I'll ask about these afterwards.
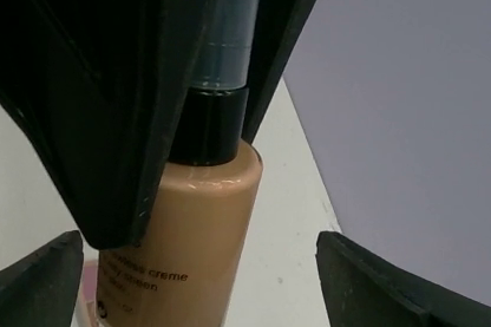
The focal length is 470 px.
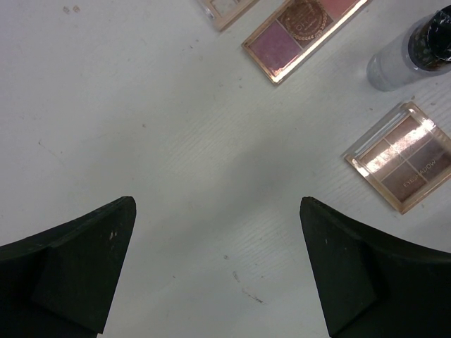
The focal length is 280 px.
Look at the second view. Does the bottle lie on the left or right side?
right

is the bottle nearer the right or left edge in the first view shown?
left

